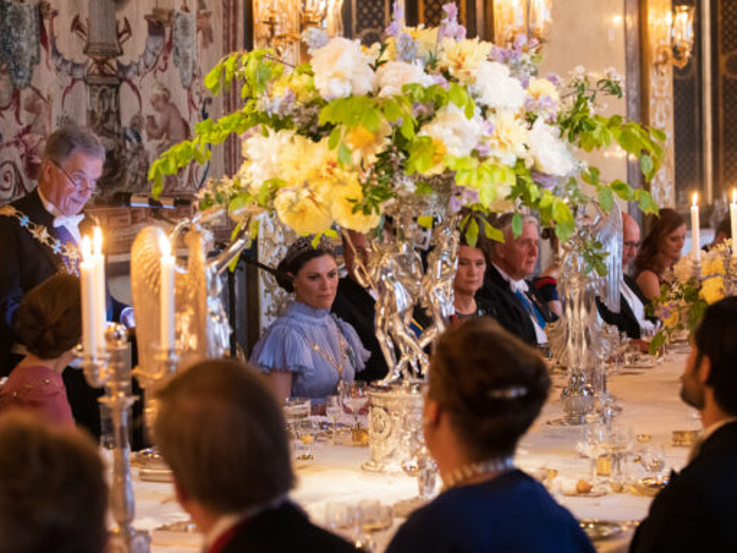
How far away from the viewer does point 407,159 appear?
3468mm

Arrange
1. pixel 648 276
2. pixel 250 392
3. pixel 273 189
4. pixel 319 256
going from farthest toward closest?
pixel 648 276, pixel 319 256, pixel 273 189, pixel 250 392

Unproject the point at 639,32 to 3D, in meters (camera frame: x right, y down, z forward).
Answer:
(2.32, -2.08, 12.55)

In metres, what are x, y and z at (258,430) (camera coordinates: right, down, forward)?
(-0.15, 0.21, 1.99)

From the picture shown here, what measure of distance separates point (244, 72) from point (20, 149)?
331cm

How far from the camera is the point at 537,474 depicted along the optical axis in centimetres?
356

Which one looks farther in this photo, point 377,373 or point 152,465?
point 377,373

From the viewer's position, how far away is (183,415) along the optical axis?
200 cm

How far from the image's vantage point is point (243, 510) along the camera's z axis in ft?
6.57

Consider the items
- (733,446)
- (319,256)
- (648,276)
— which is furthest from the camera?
(648,276)

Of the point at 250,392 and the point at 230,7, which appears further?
the point at 230,7

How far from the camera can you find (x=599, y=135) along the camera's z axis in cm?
379

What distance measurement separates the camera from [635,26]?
1245 cm

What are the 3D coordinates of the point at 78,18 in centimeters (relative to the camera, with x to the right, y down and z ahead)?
(-142, -126, 723)

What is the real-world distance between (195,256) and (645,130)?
1.37 meters

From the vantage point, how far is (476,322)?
2.64 m

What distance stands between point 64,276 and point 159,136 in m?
3.86

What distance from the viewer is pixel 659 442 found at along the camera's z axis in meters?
4.29

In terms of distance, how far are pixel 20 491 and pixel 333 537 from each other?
51cm

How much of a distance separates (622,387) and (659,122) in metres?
7.57

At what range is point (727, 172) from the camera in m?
14.3

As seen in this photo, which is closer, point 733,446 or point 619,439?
point 733,446

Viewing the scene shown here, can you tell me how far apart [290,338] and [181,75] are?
110 inches
